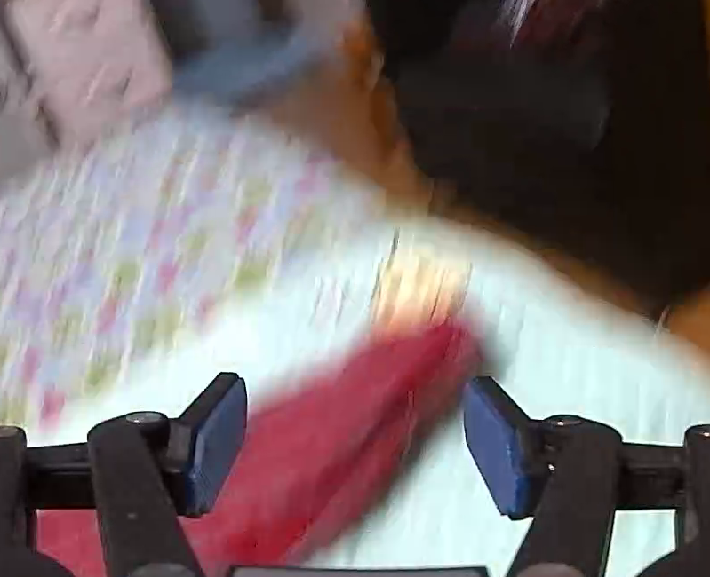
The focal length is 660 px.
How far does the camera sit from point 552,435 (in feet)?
0.317

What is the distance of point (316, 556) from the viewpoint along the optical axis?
423 mm

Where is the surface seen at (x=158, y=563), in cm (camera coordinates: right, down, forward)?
(-2.0, 2.9, 6.2)

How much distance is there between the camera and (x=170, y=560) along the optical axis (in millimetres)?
63

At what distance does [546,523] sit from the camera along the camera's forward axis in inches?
2.76

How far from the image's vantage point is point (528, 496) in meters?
0.093

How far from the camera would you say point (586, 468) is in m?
0.081

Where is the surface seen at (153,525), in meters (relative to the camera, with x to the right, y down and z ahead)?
(-0.023, 0.027, 0.069)

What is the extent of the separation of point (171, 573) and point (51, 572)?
12 millimetres

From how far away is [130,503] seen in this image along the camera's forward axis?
73 mm

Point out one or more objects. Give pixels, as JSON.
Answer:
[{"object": "shirt", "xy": [347, 434]}, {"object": "bed", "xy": [19, 273]}]

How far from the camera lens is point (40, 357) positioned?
0.829m
